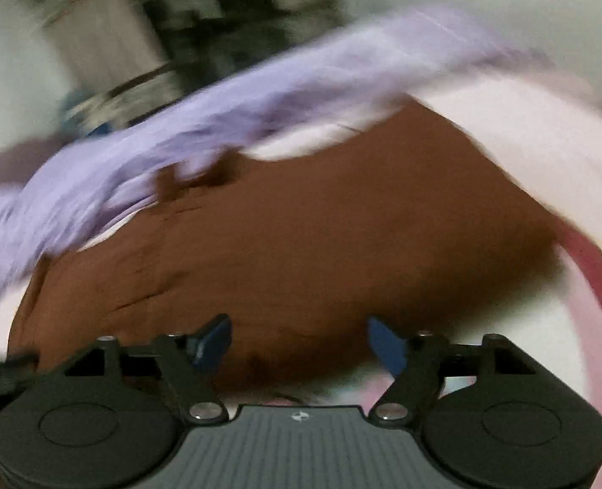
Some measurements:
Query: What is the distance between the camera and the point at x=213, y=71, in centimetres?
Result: 285
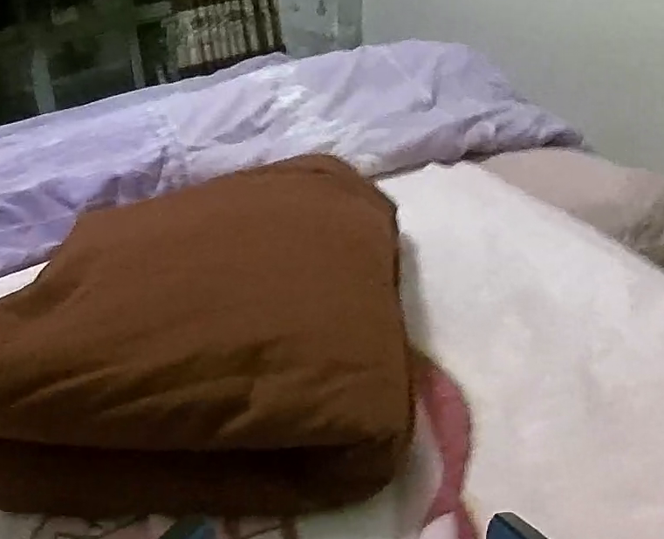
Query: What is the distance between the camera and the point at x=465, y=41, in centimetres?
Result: 193
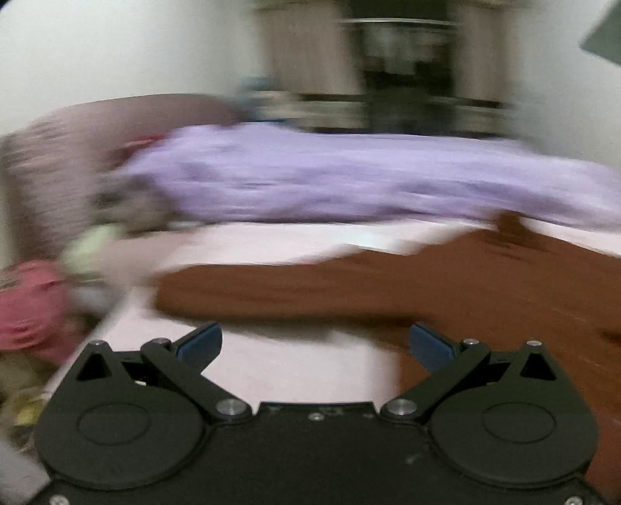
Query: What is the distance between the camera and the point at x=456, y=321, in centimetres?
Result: 34
